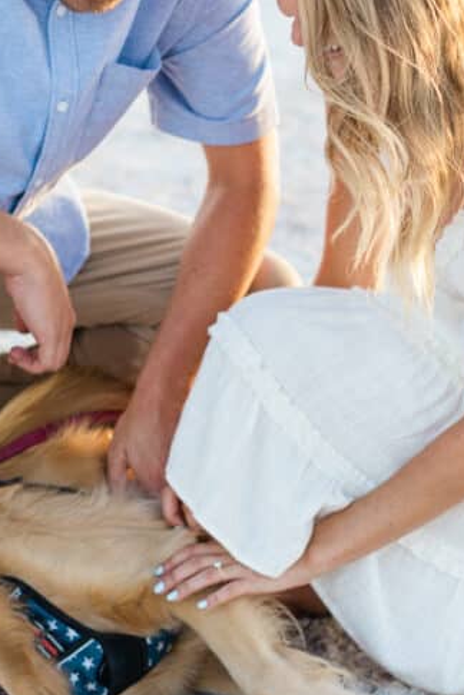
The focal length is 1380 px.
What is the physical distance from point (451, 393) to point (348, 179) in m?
0.43

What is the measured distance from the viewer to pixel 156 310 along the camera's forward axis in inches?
125

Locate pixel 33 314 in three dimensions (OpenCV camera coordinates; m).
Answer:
(-0.36, -0.06, 2.52)

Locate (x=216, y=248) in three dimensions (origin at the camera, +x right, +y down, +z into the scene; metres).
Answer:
(-0.03, -0.20, 2.81)

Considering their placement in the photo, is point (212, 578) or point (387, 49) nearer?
point (387, 49)

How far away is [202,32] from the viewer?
8.82ft

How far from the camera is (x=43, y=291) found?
8.24 ft

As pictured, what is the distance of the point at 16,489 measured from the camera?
272 cm

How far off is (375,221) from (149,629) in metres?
0.90

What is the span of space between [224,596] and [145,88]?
1.07 meters

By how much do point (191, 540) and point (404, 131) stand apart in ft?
2.98

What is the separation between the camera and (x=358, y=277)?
272 cm

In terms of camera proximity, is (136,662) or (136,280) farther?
(136,280)

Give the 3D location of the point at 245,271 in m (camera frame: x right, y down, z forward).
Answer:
(0.03, -0.16, 2.84)

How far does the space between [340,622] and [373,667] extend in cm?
13

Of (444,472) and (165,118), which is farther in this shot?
(165,118)

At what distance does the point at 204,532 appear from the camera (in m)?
2.66

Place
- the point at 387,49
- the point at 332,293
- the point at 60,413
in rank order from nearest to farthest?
the point at 387,49
the point at 332,293
the point at 60,413

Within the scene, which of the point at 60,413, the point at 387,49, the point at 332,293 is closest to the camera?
the point at 387,49

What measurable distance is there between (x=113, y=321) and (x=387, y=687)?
1074mm

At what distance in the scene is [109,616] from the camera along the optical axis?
2638mm

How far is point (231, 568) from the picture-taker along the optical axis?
2.51 metres

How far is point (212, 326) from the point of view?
8.42 feet
